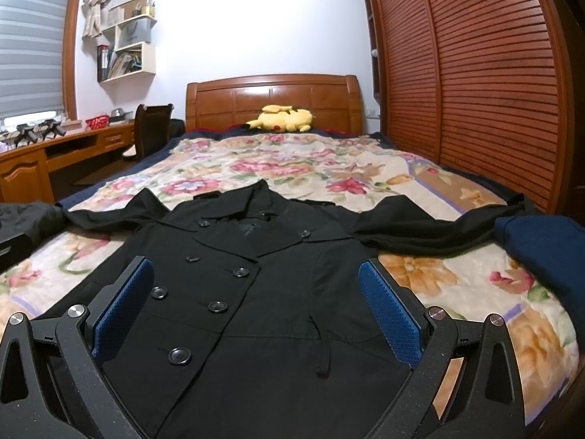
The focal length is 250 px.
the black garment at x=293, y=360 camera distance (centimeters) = 19.0
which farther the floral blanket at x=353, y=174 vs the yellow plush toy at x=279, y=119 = yellow plush toy
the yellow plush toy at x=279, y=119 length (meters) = 0.378
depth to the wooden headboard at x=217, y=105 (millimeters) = 1955
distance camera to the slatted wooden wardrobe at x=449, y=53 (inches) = 26.2
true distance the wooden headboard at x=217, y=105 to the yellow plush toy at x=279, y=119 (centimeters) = 58.2
